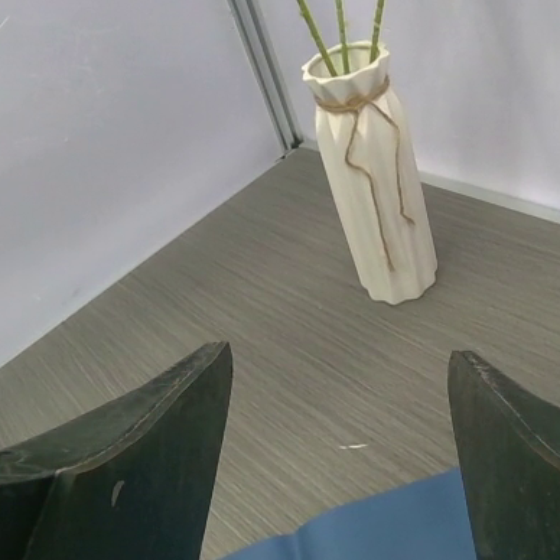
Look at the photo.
Sideways direction to move the gripper toward the vase?
=> right
what's the camera-frame offset from the vase near (362, 130) to the twine near (355, 103) (left/right, up/down, forward/back)? (in inches) Use signs: + is right and up and forward.
=> [-0.2, 0.7, -0.4]
